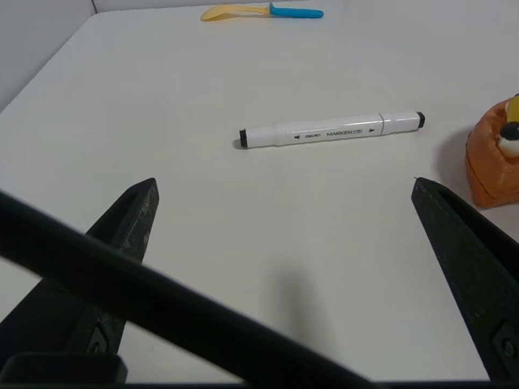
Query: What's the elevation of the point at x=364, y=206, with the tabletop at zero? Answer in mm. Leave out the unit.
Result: 0
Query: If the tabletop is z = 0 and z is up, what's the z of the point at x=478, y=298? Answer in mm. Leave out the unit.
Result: 90
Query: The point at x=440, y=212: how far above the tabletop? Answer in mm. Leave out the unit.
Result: 93
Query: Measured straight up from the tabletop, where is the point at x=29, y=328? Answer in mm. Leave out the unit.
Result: 112
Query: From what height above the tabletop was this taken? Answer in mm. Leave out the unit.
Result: 173
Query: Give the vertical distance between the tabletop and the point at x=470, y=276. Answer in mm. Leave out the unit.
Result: 91
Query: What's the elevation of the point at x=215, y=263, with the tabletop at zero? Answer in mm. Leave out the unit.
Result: 0
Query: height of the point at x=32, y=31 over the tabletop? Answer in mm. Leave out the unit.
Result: 35
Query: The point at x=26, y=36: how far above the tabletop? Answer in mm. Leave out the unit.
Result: 34
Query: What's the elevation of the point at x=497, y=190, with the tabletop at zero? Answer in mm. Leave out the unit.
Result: 19
